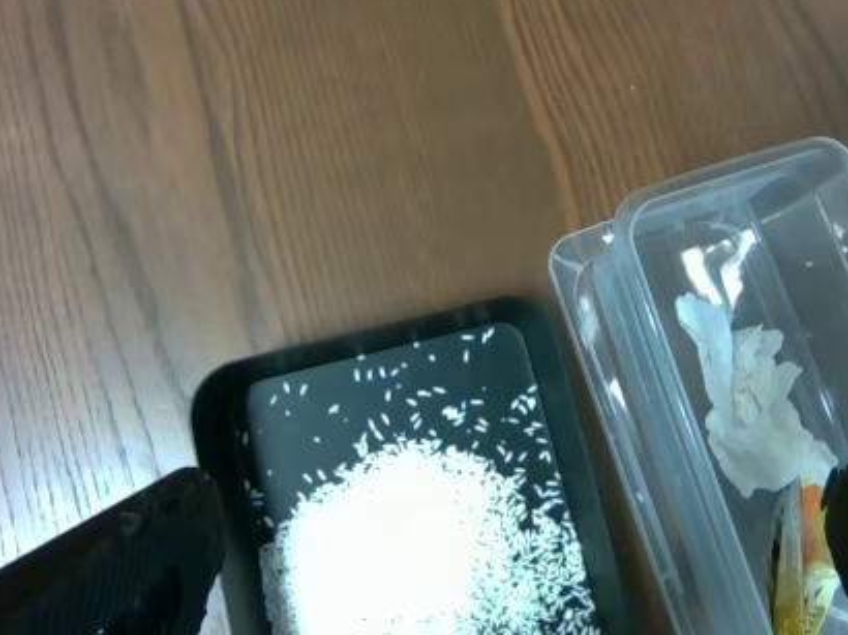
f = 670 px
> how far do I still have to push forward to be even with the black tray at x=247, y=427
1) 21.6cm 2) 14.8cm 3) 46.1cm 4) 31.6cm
1
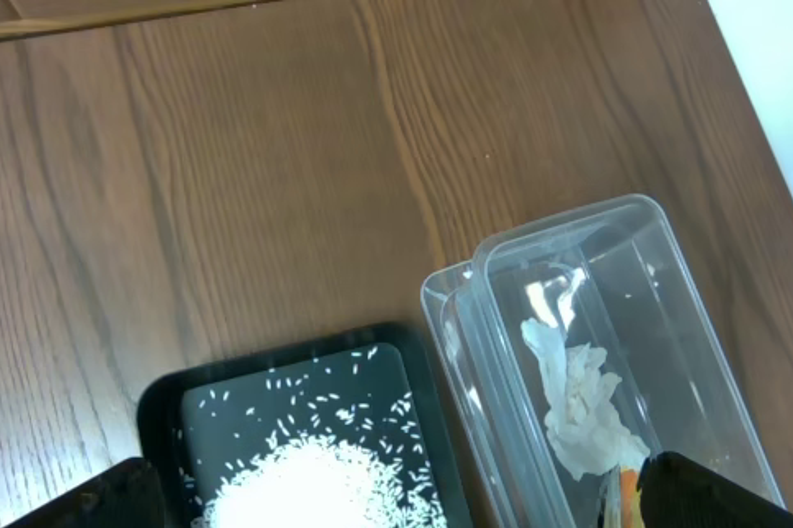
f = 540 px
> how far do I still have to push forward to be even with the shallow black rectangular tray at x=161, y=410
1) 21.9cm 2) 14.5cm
1
